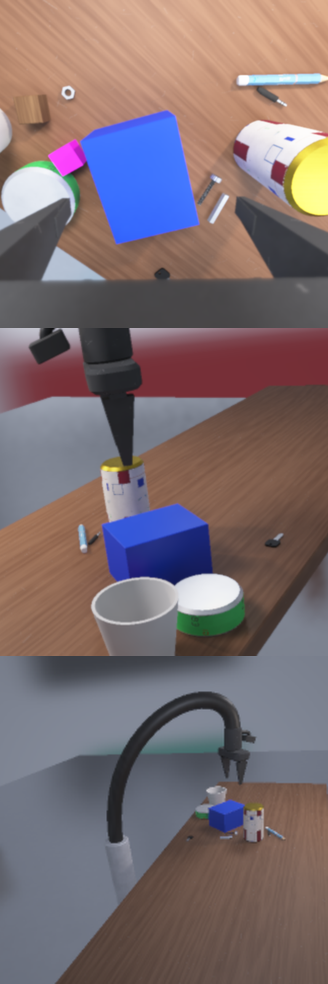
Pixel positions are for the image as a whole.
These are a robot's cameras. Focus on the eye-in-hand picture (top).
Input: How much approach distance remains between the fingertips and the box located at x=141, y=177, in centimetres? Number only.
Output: 10
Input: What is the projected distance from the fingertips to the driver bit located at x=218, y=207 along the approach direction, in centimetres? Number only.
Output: 16
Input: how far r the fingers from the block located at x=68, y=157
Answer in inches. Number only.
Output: 7
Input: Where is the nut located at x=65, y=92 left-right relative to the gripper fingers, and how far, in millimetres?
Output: left by 93
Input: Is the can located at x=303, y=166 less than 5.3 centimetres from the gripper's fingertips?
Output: no
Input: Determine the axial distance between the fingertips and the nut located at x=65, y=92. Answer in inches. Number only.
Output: 7
